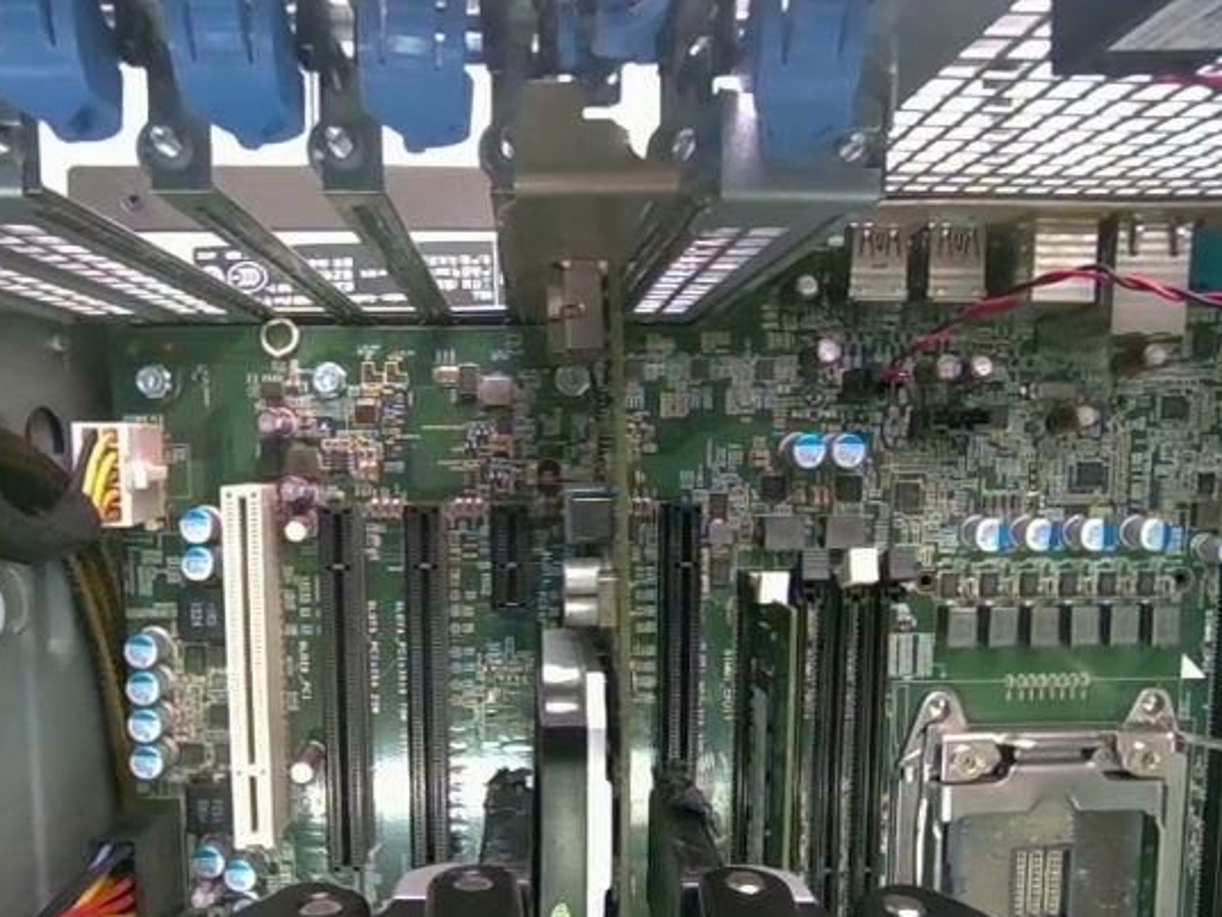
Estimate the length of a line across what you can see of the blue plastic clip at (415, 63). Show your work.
Real size ≈ 1.1 cm
Opposite edges: (360, 67), (465, 60)
Apparent size = √((465 - 360)² + (67 - 60)²) = 105 px
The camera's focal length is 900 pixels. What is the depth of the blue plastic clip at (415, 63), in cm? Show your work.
Depth = focal length · real size / apparent size = 900 · 1.1 / 105 = 9.4 cm
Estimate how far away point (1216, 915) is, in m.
0.232
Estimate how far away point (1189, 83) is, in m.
0.119
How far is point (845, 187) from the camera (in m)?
0.108
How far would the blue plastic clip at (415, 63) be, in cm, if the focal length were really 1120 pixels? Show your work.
Depth = focal length · real size / apparent size = 1120 · 1.1 / 105 = 11.7 cm
